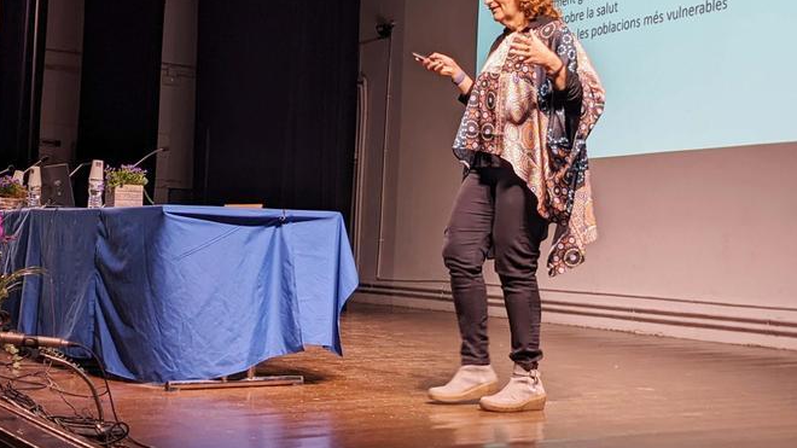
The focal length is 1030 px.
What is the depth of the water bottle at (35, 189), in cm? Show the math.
Opposite edges: (35, 166), (34, 207)
True span ≈ 16.5 cm
Span in the image = √((35 - 34)² + (207 - 166)²) = 41 px
Distance from the camera = focal length × true span / span in the image = 1030 × 16.5 / 41 = 414.5 cm
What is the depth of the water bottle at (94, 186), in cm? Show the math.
Opposite edges: (97, 159), (95, 207)
True span ≈ 17.3 cm
Span in the image = √((97 - 95)² + (207 - 159)²) = 48 px
Distance from the camera = focal length × true span / span in the image = 1030 × 17.3 / 48 = 371.2 cm
